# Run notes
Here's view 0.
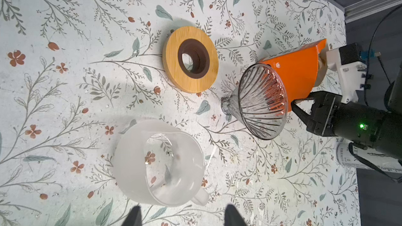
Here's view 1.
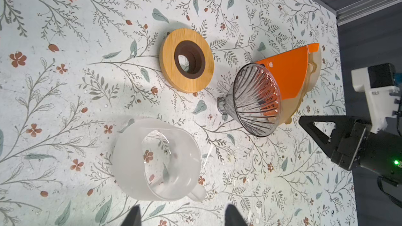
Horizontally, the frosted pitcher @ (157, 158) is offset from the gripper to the left.
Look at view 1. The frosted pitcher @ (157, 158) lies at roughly 32.7cm from the camera.
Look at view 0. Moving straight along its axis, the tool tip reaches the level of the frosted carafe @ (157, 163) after 18.0cm.
